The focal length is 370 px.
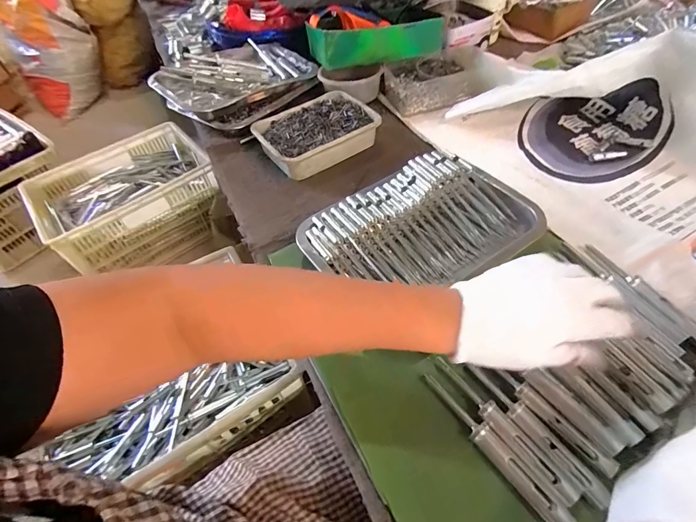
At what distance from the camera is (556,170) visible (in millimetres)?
515

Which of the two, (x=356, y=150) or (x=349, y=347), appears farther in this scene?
(x=356, y=150)

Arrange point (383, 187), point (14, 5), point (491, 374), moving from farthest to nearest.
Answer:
point (14, 5)
point (383, 187)
point (491, 374)

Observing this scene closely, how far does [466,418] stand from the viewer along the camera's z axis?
1.037 feet

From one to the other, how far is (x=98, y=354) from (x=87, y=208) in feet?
3.37

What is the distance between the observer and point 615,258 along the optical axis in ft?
1.37

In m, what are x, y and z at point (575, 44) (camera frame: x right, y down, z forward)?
(0.450, -0.427, 0.711)

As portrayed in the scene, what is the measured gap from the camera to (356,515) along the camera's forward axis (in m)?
0.42

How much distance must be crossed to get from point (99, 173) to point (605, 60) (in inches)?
49.23

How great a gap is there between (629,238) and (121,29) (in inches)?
77.93

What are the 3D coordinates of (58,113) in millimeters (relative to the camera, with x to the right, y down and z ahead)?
(-1261, -645, 1638)

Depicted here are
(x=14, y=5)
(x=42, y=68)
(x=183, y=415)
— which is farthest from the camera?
(x=42, y=68)

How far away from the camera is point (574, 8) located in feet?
2.48

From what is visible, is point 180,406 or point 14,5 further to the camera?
point 14,5

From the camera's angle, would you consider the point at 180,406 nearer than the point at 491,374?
No

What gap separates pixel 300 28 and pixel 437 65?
0.28 metres

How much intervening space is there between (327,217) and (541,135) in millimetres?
374

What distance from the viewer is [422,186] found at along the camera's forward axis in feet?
1.47

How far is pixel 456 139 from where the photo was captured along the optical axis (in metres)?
0.58

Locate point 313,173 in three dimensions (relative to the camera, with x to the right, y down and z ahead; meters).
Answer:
(-0.050, -0.131, 0.548)

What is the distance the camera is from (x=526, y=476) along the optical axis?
286 millimetres

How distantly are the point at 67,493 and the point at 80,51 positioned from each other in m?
1.84

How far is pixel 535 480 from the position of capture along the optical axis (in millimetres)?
284
